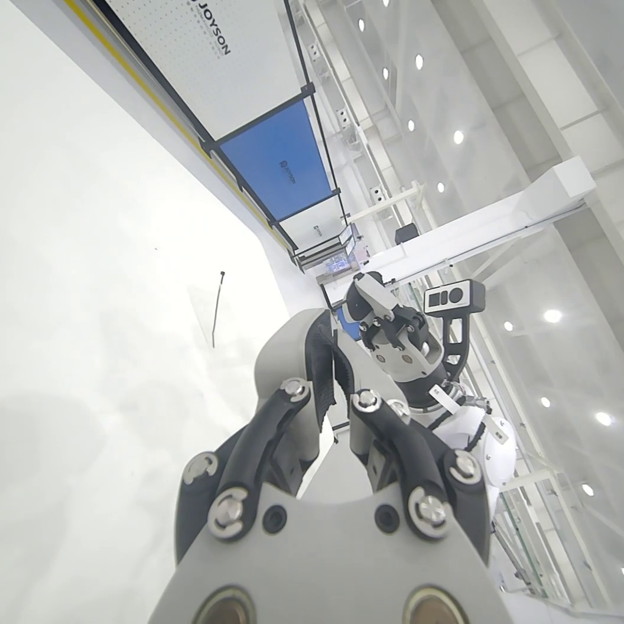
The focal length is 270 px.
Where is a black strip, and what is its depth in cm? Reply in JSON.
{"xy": [308, 90], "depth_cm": 186.2}
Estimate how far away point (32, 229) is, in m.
0.19
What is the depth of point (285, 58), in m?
1.62
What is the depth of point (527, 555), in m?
4.10
